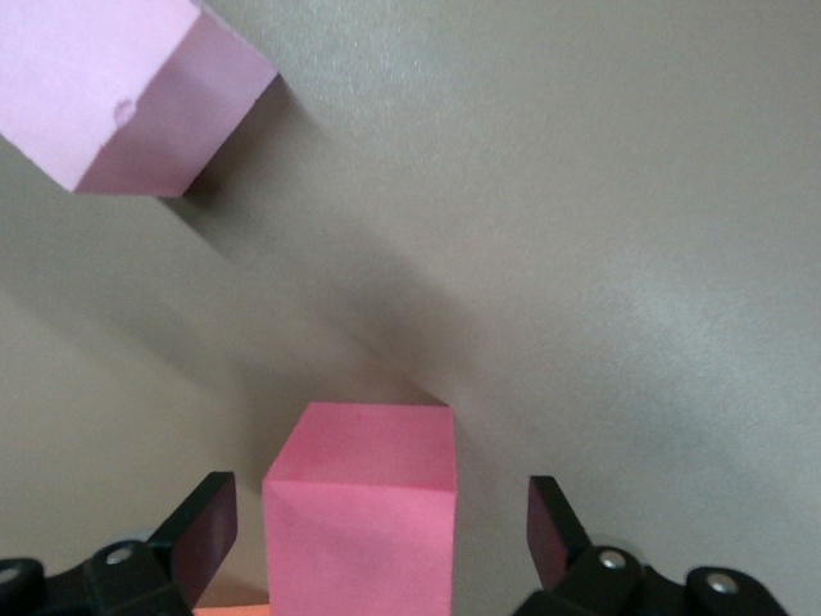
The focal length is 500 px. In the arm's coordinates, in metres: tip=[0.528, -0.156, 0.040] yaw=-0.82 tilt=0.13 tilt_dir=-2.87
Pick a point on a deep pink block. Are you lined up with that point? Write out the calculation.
Deep pink block: pixel (366, 501)
Where the gripper would land: (383, 501)
Offset right in the picture ≈ -0.004 m
Offset up in the picture ≈ 0.009 m
Picture right, in the arm's axes = (cos(yaw), sin(yaw)) = (cos(-0.82), sin(-0.82)) = (0.682, -0.731)
Picture up, in the arm's axes = (-sin(yaw), cos(yaw)) = (0.731, 0.682)
Move = offset right · picture right + offset up · picture up = -0.004 · (0.682, -0.731) + 0.009 · (0.731, 0.682) = (0.004, 0.009) m
Target = tip + move = (0.528, -0.156) + (0.004, 0.009) = (0.532, -0.147) m
Distance to move = √(0.004² + 0.009²) = 0.010 m
Lined up (within 0.02 m)? 0.010 < 0.02, so yes
